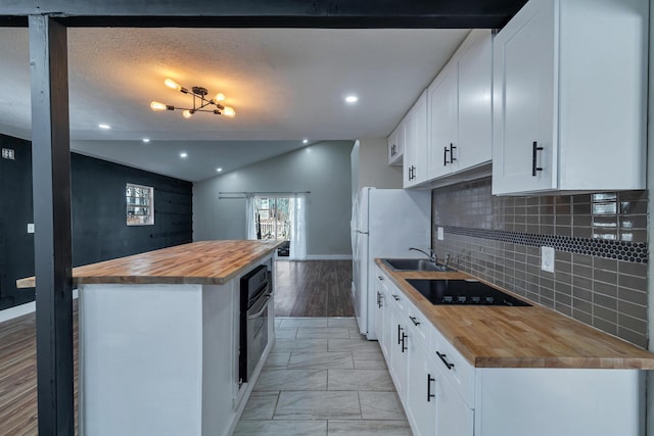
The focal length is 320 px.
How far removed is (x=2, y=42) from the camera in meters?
1.75

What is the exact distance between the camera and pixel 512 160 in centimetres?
125

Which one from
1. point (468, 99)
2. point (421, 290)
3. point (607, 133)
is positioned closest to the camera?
point (607, 133)

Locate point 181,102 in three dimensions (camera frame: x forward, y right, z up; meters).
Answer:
(2.73, -1.26, 1.00)

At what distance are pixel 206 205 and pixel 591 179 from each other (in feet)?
31.9

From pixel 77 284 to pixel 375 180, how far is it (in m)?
3.10

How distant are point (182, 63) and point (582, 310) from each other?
98.5 inches

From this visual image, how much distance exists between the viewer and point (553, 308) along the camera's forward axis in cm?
146

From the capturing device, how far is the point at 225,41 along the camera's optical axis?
174 centimetres

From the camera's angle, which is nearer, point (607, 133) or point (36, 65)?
point (607, 133)

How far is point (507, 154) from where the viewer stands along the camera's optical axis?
50.5 inches

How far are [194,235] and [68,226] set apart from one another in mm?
8869

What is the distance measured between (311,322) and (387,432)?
1.97m

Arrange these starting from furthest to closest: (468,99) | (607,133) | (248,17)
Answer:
(468,99) → (248,17) → (607,133)

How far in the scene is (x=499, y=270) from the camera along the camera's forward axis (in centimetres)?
191

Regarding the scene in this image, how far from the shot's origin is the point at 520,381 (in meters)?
1.03

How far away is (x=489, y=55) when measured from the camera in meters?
1.43

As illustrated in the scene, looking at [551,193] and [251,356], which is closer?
[551,193]

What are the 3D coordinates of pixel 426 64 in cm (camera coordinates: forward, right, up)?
(199, 63, 97)

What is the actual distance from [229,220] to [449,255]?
796cm

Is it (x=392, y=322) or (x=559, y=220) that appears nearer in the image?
(x=559, y=220)

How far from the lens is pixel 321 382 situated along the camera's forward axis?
2477mm

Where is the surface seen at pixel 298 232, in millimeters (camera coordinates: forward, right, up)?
(9203, -817, -416)
